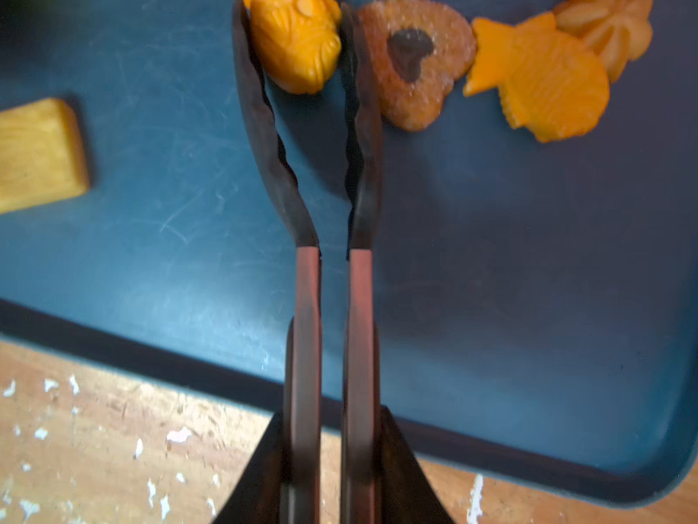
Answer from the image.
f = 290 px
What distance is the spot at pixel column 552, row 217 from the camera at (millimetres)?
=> I'd estimate 147 millimetres.
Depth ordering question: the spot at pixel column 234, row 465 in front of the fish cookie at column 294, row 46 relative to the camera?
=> No
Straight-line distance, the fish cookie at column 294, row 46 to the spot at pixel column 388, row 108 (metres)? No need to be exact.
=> About 0.04 metres, straight-line.
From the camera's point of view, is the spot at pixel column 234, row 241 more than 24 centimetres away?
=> No
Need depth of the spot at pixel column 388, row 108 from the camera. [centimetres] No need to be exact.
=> Around 12 centimetres.
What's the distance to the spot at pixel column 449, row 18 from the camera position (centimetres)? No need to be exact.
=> It's roughly 12 centimetres from the lens.
